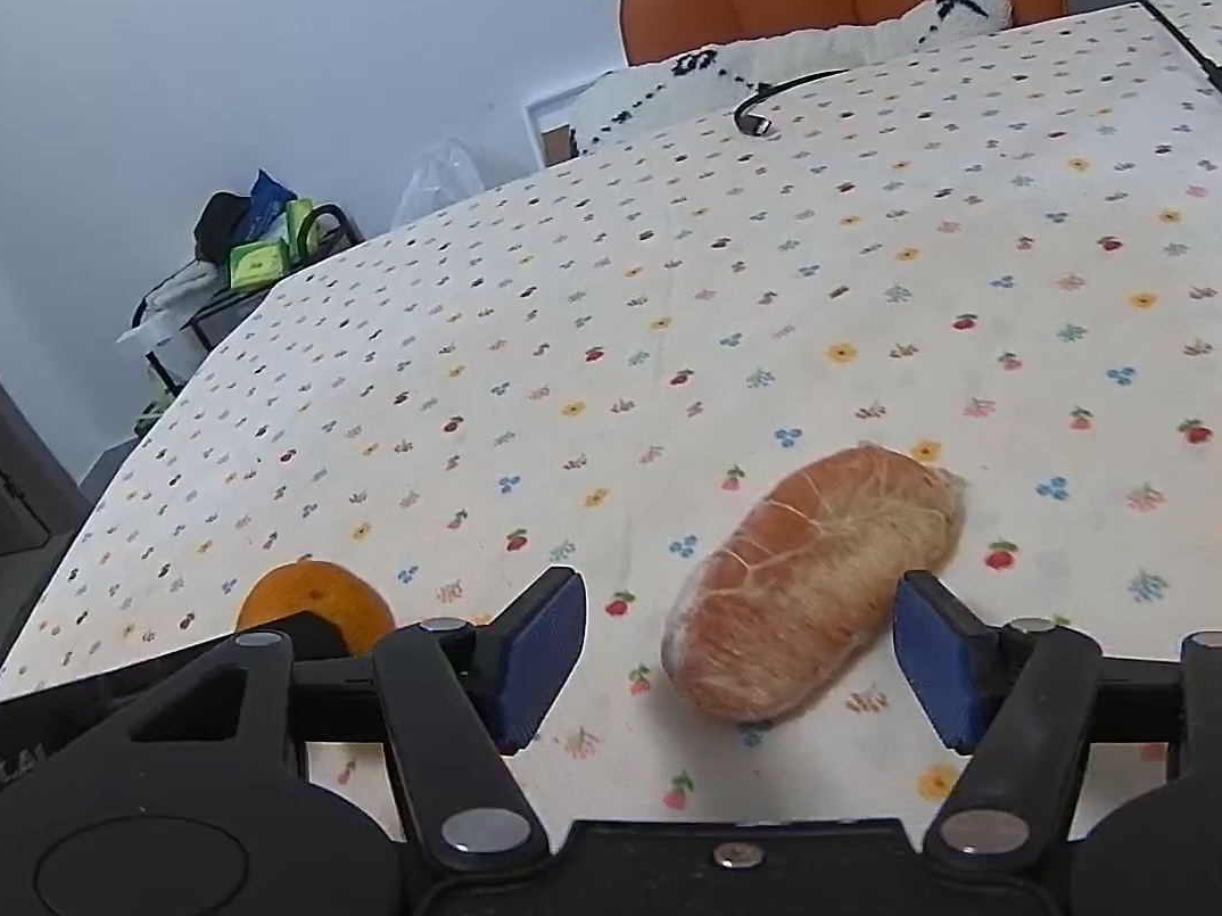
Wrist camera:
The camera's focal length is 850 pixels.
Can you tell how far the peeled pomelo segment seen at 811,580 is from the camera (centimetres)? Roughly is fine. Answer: 16
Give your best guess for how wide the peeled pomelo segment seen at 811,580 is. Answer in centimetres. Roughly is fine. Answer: 4
